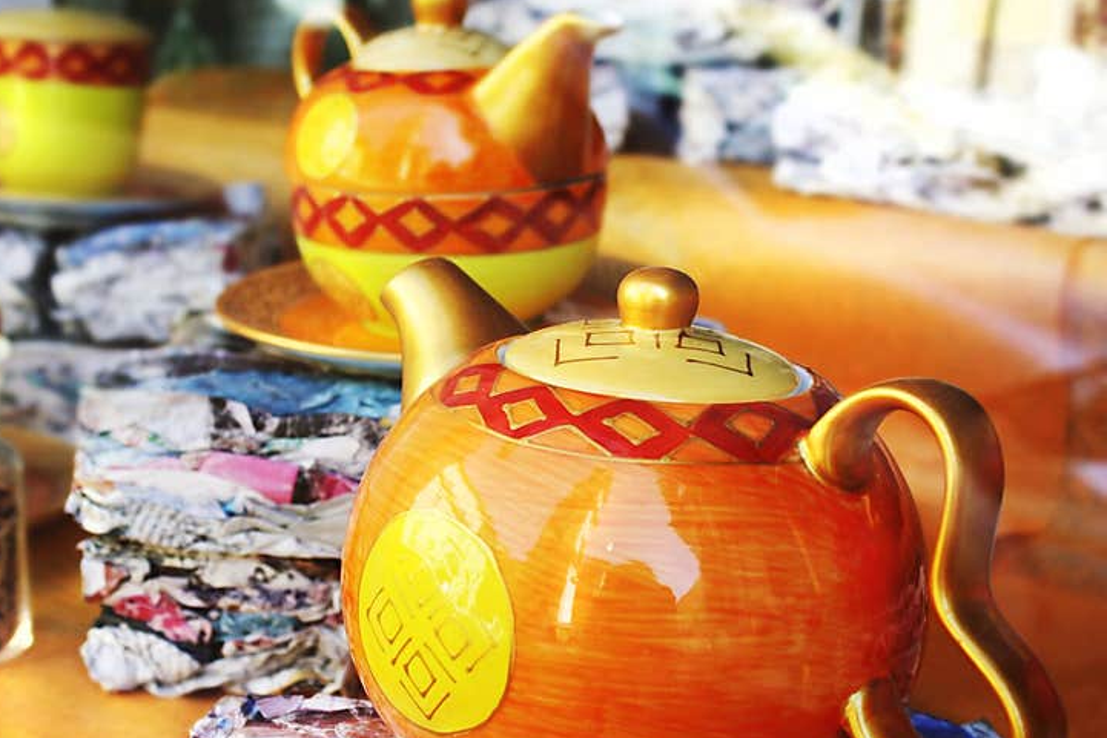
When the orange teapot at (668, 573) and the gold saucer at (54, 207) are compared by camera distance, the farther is the gold saucer.
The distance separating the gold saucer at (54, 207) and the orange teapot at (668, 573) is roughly 52.9 centimetres.
